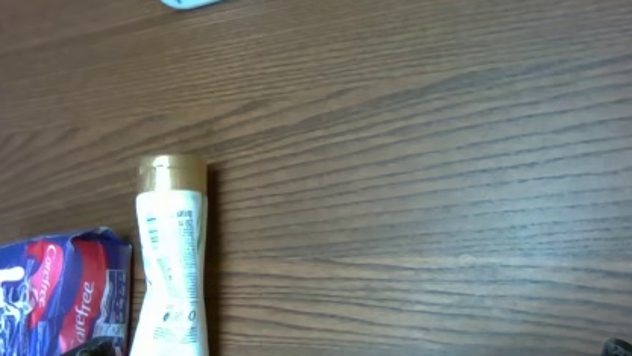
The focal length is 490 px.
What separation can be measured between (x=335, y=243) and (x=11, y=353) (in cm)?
23.0

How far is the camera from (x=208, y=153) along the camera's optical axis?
0.388 metres

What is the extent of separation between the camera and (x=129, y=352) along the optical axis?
37.3 centimetres

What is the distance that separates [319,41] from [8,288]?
281 mm

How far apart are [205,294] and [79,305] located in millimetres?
82

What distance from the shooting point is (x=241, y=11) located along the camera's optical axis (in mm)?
404

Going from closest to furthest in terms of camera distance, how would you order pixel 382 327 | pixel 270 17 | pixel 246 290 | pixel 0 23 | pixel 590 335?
pixel 590 335 < pixel 382 327 < pixel 246 290 < pixel 270 17 < pixel 0 23

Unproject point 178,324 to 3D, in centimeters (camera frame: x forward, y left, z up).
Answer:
(32.6, 8.9, -9.6)

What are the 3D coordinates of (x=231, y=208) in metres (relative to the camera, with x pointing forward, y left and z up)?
(0.369, 0.062, -0.023)

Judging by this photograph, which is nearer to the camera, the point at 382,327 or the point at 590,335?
the point at 590,335

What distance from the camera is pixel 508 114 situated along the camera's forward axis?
300 mm

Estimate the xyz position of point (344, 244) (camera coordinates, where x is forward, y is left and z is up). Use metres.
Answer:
(0.327, -0.020, -0.044)

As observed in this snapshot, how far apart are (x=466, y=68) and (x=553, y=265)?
136 mm

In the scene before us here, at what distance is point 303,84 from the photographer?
0.365 meters

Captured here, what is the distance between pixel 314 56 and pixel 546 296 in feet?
0.746

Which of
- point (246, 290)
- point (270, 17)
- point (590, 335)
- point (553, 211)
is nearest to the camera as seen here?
point (590, 335)

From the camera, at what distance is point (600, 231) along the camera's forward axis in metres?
0.266

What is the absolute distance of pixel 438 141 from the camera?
0.315 metres

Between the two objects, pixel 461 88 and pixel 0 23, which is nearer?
pixel 461 88

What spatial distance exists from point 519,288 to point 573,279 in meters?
0.030

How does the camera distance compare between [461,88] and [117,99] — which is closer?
[461,88]

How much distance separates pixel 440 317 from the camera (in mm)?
293

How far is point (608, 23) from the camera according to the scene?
0.942ft
